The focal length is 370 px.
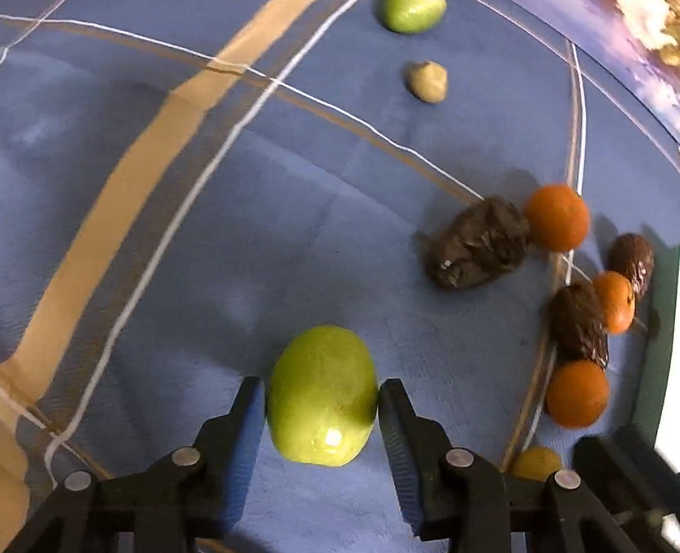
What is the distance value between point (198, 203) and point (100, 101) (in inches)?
3.82

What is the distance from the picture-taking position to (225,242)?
5.97 inches

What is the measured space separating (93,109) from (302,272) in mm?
151

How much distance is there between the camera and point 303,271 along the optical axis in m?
0.15

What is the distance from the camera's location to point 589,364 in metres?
0.15

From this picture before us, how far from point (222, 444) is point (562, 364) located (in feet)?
0.57

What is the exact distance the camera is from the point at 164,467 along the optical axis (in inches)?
2.74

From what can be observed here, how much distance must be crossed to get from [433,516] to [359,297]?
0.338ft

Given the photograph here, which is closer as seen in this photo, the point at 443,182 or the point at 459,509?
the point at 459,509

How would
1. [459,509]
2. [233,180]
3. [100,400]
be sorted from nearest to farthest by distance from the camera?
[459,509] → [100,400] → [233,180]

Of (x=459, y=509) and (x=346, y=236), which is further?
(x=346, y=236)

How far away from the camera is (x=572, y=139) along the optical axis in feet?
0.72

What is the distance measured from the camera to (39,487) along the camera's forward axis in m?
0.09

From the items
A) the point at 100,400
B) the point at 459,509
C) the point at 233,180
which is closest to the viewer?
the point at 459,509

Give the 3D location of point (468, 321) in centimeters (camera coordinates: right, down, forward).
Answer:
(6.0, 2.0, 16.5)

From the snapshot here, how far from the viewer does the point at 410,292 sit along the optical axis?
162 mm

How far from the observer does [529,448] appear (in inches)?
6.06

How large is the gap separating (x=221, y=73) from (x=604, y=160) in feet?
0.91

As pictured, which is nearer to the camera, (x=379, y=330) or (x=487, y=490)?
(x=487, y=490)

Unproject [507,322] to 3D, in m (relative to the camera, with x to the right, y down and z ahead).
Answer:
(0.083, 0.022, 0.169)

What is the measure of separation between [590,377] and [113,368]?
0.21 meters

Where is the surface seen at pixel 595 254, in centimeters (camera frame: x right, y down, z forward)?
(16.5, -1.6, 19.6)

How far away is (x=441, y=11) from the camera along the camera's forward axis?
0.20 metres
